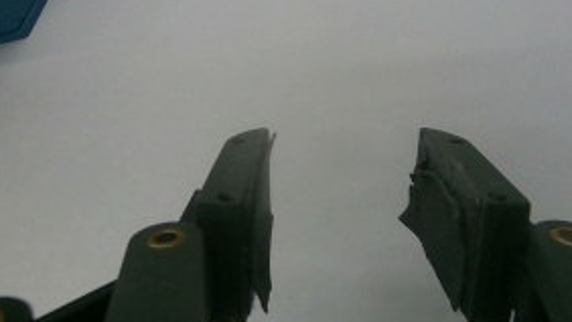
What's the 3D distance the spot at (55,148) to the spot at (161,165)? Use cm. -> 6.8 centimeters
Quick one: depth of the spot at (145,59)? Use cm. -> 23.0 centimeters
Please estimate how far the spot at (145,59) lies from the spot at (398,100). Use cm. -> 13.7 centimeters
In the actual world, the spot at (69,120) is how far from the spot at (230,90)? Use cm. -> 9.1 centimeters
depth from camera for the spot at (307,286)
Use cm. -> 14.6 centimeters
